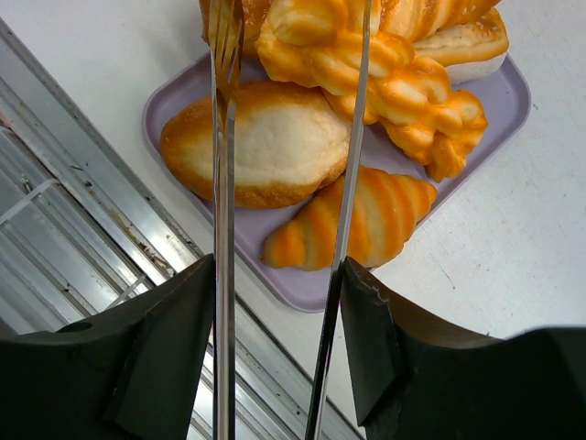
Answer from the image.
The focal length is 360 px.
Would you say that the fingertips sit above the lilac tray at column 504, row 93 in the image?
no
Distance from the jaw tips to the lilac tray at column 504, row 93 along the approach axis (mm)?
238 mm
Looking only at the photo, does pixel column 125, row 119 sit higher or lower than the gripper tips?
higher
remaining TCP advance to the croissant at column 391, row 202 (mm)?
102 mm
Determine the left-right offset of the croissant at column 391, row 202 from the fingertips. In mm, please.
right by 79 mm
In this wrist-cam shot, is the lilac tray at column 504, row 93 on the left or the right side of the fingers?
right
